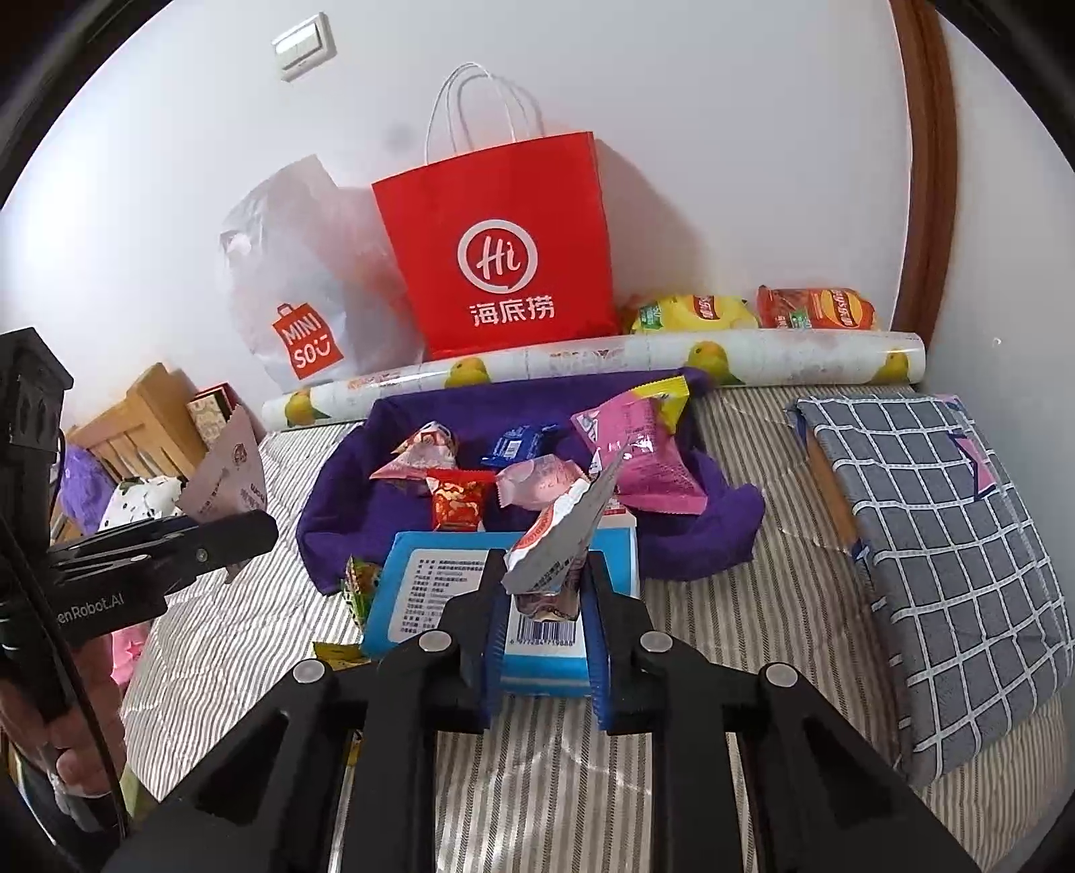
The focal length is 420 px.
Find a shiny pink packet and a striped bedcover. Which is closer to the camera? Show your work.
Shiny pink packet: at (655, 480), depth: about 28.7 cm
Striped bedcover: at (543, 792), depth: about 17.5 cm
Depths: 17.5 < 28.7
Closer: striped bedcover
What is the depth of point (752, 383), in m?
0.40
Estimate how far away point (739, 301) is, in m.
0.46
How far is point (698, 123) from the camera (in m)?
0.34
